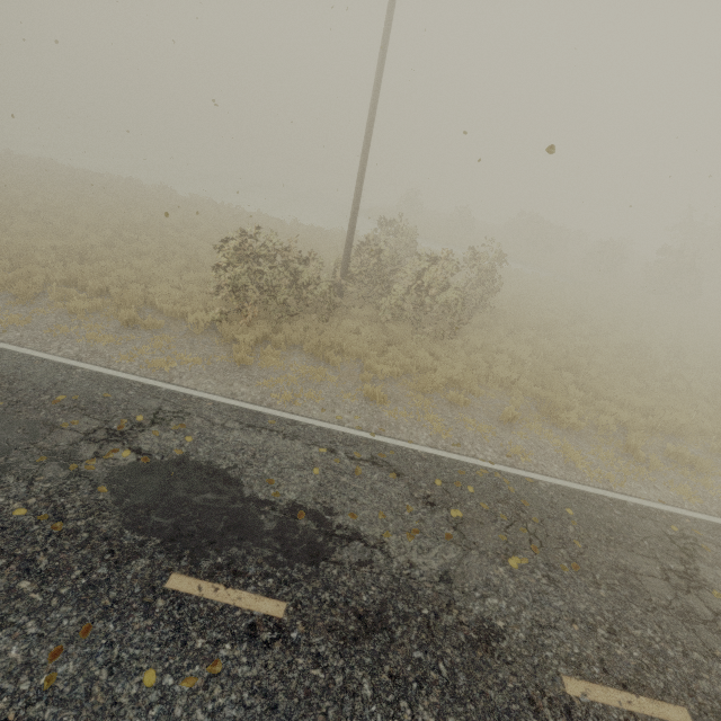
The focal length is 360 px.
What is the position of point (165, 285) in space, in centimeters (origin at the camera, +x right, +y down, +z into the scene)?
(-611, -234, 1127)

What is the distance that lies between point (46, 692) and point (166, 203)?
2348 cm

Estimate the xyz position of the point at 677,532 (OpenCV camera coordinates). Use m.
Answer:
(6.02, 3.26, 6.84)

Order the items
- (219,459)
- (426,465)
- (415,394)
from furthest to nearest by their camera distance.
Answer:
(415,394) → (426,465) → (219,459)

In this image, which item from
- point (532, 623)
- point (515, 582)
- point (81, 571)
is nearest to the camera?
point (81, 571)

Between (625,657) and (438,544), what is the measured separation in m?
2.63

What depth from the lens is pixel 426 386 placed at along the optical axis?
9.53m

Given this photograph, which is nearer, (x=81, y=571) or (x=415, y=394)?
(x=81, y=571)

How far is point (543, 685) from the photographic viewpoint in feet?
14.0

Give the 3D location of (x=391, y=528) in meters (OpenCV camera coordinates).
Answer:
(0.49, 2.67, 5.71)

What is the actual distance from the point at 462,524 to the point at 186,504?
4.42 m

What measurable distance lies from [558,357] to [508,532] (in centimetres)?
821

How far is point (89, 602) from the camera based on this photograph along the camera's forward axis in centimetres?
417

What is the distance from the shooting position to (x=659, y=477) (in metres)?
8.48

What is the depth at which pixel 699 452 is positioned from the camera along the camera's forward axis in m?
9.68

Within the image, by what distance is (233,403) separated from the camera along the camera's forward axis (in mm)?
7699

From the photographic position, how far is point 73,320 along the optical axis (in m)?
9.55

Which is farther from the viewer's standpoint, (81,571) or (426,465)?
(426,465)

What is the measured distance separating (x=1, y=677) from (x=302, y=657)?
115 inches

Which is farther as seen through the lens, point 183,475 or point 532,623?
point 183,475

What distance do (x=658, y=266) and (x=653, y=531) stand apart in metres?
24.5
